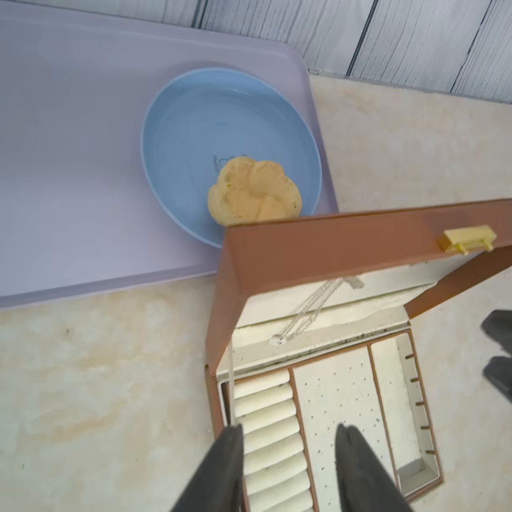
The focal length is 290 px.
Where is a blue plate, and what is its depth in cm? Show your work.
Location: (218, 114)
Edges: (147, 180), (305, 123)
Apparent size = √((305 - 147)² + (180 - 123)²) = 168 px
True size ≈ 19.3 cm
Distance from the camera = focal length · true size / apparent size = 290 · 19.3 / 168 = 33.3 cm
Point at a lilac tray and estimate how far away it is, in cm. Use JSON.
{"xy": [42, 82], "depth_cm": 27.3}
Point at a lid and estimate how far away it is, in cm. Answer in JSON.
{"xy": [386, 258], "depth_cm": 12.8}
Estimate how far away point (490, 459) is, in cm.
42.0
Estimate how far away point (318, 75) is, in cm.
40.6
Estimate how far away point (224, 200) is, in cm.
27.8
